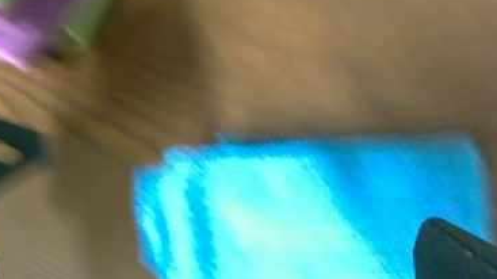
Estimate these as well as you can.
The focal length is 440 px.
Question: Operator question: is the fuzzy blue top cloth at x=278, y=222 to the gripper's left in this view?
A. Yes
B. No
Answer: B

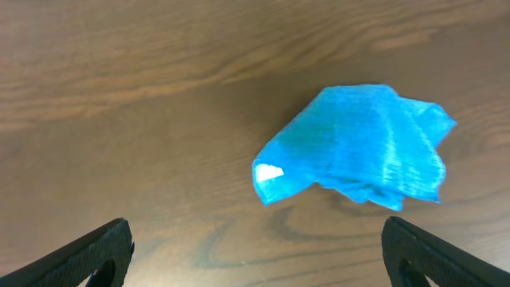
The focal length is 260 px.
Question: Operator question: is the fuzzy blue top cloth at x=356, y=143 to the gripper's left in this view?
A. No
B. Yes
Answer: A

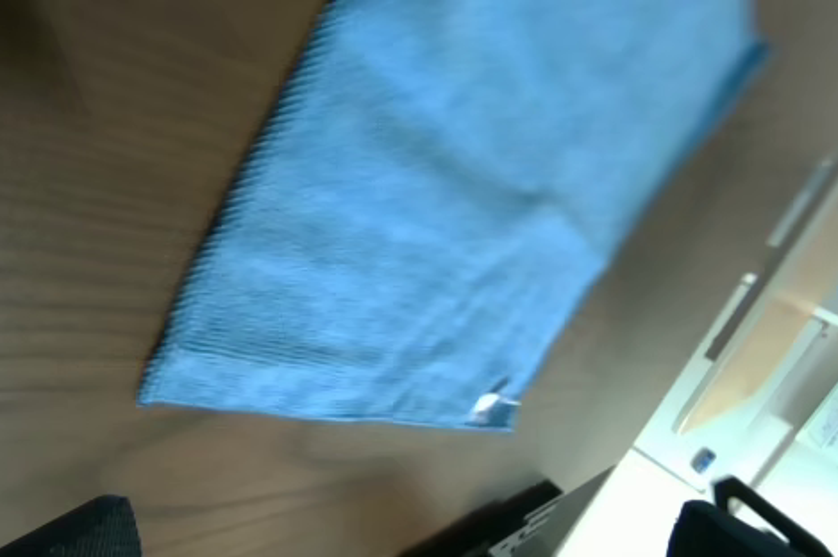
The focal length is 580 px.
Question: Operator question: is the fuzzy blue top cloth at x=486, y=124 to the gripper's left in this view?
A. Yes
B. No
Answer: B

